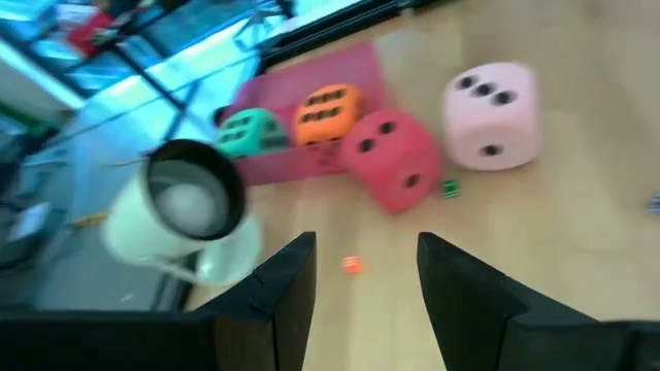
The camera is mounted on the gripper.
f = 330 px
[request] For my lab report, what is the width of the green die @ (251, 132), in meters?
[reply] roughly 0.096 m
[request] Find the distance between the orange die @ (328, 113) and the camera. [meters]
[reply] roughly 0.407 m
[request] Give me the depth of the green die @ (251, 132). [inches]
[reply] roughly 18.0 in
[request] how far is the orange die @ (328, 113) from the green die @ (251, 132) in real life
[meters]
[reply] roughly 0.118 m
